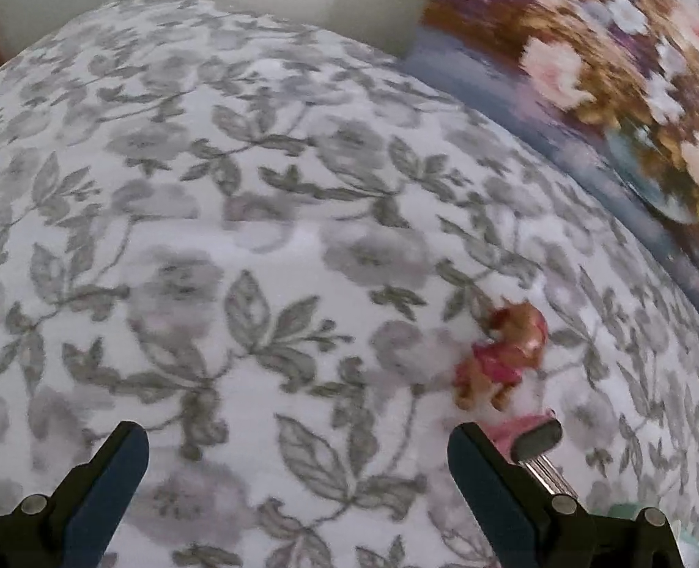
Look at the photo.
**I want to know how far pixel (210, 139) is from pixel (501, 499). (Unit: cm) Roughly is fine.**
31 cm.

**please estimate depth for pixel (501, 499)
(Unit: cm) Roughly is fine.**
8 cm.

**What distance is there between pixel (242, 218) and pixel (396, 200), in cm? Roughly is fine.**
12 cm.

